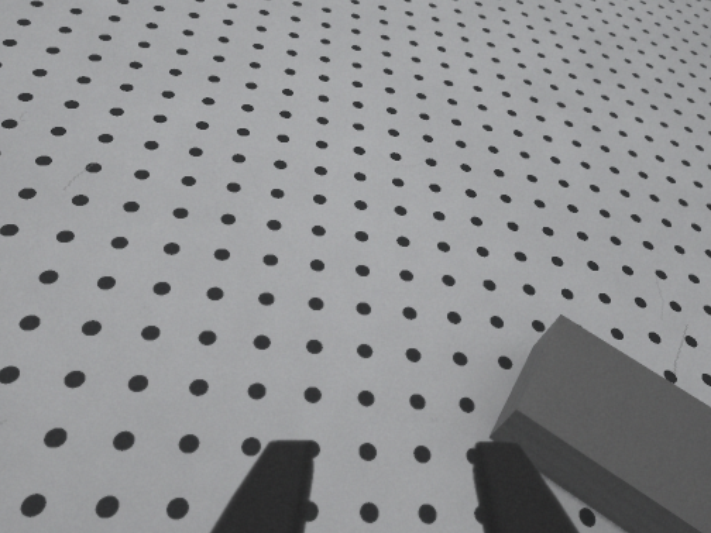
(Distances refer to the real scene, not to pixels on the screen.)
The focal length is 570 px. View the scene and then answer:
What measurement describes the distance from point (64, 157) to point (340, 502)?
143 millimetres

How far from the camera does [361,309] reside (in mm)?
183

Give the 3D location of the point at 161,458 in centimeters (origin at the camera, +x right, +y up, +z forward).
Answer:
(-4.7, -4.7, 14.3)

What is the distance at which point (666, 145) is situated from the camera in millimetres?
283

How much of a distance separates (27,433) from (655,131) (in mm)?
299

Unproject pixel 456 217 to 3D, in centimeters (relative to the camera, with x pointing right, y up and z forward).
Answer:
(3.9, 1.9, 21.8)

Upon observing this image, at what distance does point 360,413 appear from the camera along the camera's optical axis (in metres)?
0.161

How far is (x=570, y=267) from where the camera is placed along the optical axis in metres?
0.214

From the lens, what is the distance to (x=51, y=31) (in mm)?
235

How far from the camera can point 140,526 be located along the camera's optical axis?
0.134 meters

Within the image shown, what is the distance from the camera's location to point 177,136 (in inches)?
8.39

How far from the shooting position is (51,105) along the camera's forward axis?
209 millimetres
